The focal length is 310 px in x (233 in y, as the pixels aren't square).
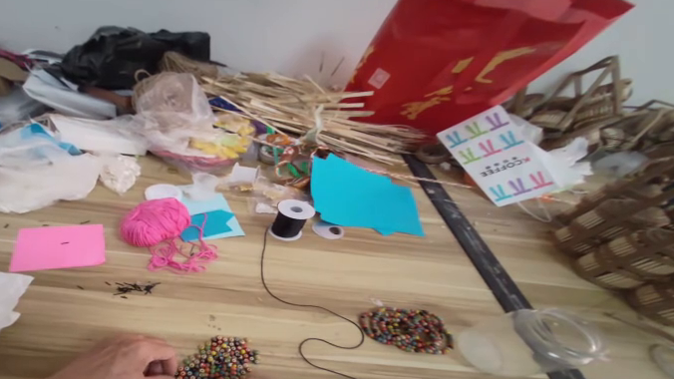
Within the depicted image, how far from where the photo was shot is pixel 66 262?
32.0 centimetres

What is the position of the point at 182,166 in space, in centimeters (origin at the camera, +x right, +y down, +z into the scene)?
(-28.6, -7.2, 58.1)

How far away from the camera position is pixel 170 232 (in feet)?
1.30

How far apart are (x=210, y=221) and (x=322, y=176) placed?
285mm

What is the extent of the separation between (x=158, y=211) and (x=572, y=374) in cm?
62.5

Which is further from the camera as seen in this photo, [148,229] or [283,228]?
[283,228]

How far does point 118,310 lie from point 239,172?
0.39 metres

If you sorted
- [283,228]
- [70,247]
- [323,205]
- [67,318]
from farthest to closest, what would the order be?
1. [323,205]
2. [283,228]
3. [70,247]
4. [67,318]

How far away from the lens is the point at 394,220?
0.69 meters

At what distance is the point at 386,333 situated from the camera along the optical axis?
0.40m

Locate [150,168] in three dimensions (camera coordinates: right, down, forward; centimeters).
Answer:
(-36.5, -7.4, 59.6)

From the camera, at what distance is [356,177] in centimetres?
75.7

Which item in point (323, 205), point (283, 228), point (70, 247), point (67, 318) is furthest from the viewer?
point (323, 205)

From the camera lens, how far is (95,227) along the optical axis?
1.304ft

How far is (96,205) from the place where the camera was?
443 mm

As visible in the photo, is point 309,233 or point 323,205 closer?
point 309,233

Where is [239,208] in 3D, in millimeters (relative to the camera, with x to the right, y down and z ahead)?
(-166, 34, 551)

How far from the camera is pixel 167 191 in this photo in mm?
520

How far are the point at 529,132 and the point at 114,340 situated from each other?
1102 millimetres

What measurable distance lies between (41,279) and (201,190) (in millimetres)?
331

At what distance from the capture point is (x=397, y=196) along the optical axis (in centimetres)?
77.0

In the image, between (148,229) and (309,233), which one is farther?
(309,233)

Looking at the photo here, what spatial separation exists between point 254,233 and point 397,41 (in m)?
0.56
